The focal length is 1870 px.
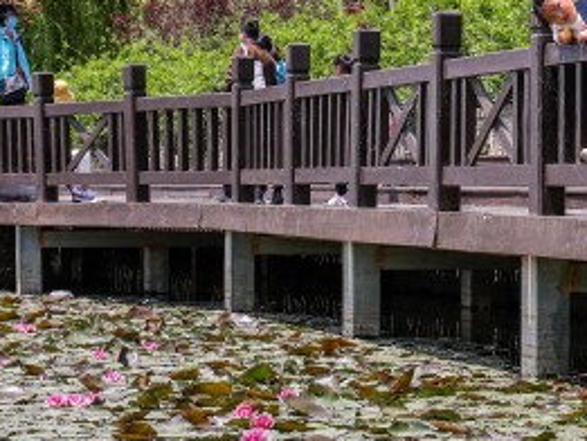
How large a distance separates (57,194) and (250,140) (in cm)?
340

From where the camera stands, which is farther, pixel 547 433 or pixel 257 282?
pixel 257 282

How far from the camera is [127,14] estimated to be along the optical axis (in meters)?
39.1

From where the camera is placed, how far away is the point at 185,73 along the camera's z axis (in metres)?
28.5

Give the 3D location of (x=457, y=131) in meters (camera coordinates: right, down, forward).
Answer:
(0.95, -0.52, 10.87)

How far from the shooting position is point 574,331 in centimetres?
1309

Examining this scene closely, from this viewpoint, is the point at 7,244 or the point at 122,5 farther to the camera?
the point at 122,5

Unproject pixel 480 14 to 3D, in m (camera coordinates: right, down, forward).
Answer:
(2.09, -2.31, 20.99)

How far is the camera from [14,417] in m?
8.25

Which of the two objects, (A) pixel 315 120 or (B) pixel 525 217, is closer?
(B) pixel 525 217

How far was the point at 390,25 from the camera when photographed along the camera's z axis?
22513mm

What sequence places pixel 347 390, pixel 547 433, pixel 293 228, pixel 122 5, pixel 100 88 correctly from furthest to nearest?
pixel 122 5, pixel 100 88, pixel 293 228, pixel 347 390, pixel 547 433

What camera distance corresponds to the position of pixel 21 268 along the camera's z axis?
1711 centimetres

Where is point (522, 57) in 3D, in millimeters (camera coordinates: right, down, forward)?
(1227, -872, 10003)

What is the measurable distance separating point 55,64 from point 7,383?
28206 mm

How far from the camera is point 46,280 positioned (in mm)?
18263

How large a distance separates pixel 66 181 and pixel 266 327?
425cm

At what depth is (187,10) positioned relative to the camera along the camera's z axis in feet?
132

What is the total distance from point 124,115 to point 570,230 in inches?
290

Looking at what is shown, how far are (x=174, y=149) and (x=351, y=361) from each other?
5433mm

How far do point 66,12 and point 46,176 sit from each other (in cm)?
2135

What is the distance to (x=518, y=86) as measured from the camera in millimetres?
10118

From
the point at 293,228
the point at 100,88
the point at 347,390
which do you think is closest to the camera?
the point at 347,390
